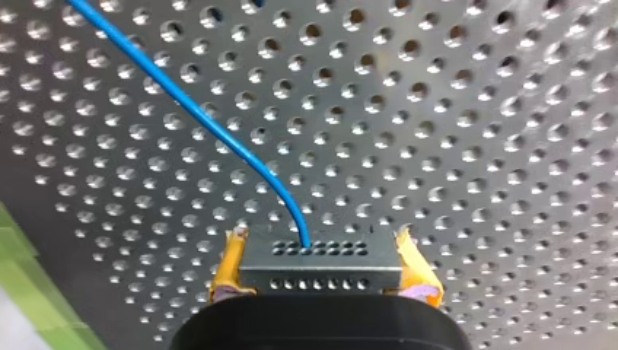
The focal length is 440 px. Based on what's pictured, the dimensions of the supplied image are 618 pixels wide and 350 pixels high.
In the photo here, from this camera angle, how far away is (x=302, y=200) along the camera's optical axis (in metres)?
0.246

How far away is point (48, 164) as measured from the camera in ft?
0.805

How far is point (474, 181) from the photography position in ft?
0.770

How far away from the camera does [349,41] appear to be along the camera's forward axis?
197mm

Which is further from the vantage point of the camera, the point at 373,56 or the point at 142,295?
the point at 142,295

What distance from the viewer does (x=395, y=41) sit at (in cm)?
19.6

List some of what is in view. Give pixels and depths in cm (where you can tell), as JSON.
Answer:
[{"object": "grey connector", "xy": [321, 266], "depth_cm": 11.1}, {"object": "blue cable", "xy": [204, 120]}]

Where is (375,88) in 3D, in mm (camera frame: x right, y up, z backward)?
(31, 47, -208)

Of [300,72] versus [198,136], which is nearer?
[300,72]

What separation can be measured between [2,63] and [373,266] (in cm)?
21.2

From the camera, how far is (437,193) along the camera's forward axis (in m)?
0.241

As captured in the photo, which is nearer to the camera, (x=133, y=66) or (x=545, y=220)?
(x=133, y=66)

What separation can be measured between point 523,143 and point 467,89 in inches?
1.68

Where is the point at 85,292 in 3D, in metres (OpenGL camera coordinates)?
(-0.154, -0.072, -0.301)

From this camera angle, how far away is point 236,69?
20.8 cm

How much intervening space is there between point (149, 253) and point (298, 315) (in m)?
0.220

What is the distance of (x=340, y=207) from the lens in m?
0.247

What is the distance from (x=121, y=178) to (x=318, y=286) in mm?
175
